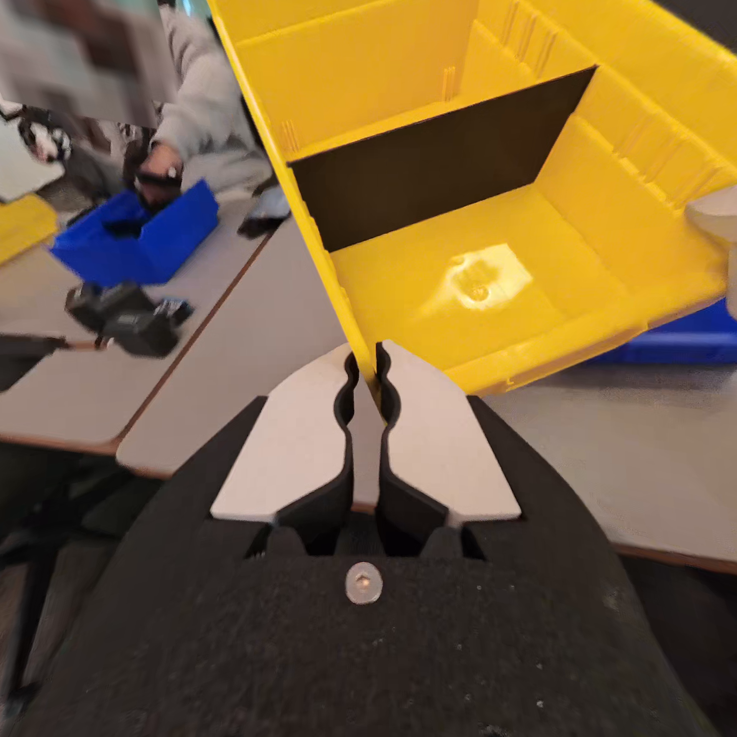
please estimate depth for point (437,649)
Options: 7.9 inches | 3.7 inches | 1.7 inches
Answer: 1.7 inches
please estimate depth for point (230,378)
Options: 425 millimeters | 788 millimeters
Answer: 425 millimeters
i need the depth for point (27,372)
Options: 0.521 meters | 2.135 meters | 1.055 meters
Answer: 0.521 meters
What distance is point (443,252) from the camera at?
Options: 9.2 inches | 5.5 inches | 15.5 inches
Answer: 9.2 inches
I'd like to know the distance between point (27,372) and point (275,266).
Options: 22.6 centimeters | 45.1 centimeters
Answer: 45.1 centimeters
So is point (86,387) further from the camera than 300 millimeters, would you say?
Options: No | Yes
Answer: Yes
